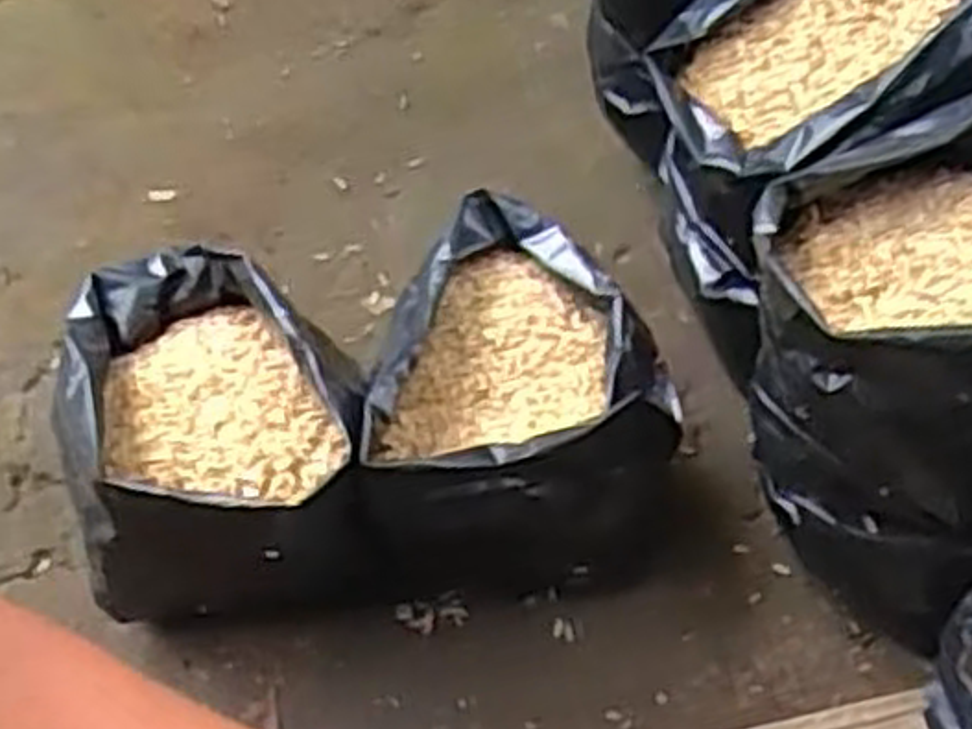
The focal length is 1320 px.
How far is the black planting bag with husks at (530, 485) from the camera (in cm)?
61.8
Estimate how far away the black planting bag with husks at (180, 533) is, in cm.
61.0
